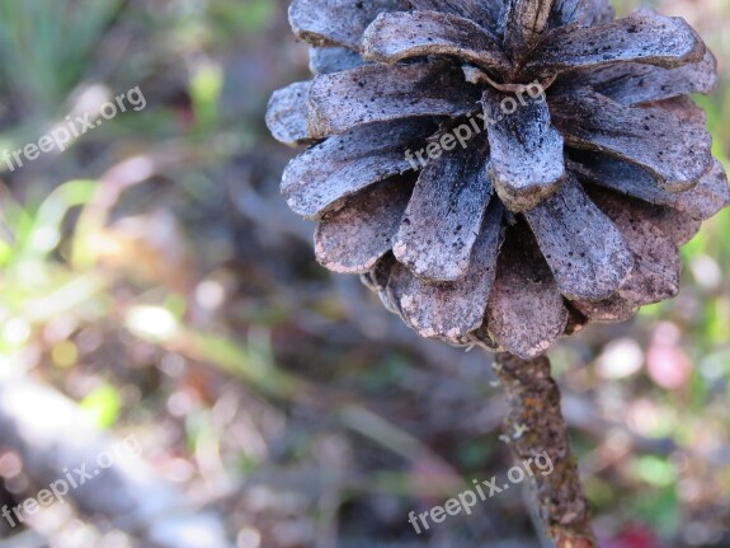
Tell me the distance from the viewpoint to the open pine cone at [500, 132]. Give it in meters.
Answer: 0.141 meters
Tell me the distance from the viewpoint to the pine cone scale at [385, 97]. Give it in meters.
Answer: 0.144 meters
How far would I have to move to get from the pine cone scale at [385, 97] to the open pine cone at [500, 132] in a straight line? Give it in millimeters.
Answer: 14 millimeters
